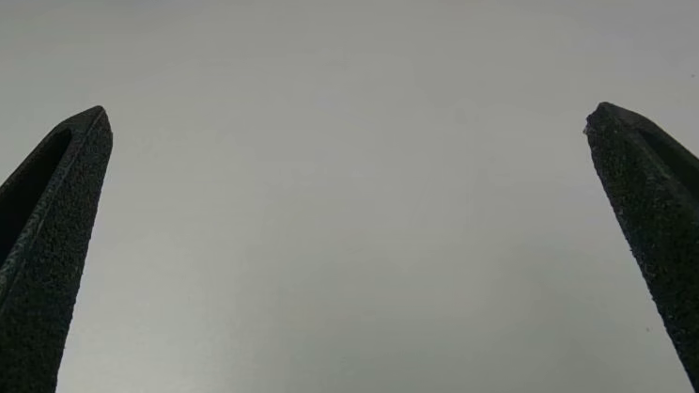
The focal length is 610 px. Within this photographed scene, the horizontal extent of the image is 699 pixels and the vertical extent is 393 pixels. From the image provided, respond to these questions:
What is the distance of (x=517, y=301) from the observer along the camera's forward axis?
0.842ft

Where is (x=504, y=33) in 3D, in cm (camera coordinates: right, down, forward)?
(10.1, -10.7, 39.4)

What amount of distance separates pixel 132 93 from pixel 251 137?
0.087m

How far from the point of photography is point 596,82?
35.7 cm

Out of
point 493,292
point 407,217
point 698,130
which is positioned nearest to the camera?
point 493,292

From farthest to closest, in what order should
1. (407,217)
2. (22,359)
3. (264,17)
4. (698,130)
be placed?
1. (264,17)
2. (698,130)
3. (407,217)
4. (22,359)

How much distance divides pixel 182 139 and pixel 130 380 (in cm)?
13.6

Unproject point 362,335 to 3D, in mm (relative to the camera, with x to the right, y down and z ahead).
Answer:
(5, 54, 246)

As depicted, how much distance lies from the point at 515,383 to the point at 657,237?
0.471 ft

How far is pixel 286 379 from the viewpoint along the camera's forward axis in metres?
0.233

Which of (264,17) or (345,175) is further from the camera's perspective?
(264,17)

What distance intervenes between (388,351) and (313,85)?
175 millimetres

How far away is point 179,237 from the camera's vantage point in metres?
0.279

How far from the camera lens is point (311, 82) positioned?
0.358 metres

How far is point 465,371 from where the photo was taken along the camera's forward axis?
0.775 feet

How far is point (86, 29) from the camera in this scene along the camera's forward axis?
405mm

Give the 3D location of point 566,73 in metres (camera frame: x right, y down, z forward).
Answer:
(0.128, -0.073, 0.362)

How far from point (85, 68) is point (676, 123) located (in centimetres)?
34.8

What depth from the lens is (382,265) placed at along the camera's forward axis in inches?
10.59

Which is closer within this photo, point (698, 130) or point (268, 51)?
point (698, 130)

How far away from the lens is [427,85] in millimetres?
356

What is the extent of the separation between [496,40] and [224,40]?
6.98 inches

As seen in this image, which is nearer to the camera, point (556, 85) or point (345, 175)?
point (345, 175)
